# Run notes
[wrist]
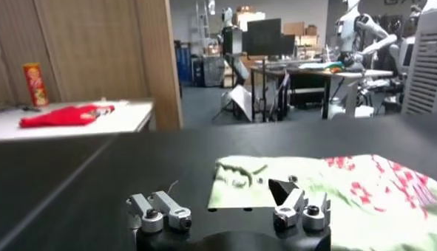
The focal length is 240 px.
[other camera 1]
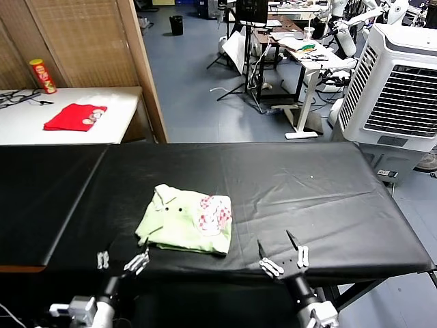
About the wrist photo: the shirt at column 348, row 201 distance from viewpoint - 0.31 m
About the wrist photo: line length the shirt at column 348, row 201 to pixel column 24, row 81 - 1.85 m
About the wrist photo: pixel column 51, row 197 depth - 0.41 m
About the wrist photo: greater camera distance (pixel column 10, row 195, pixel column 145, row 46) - pixel column 145, row 46
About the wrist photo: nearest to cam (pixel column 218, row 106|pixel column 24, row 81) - pixel column 24, row 81
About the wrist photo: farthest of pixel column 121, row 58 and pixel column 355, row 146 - pixel column 121, row 58
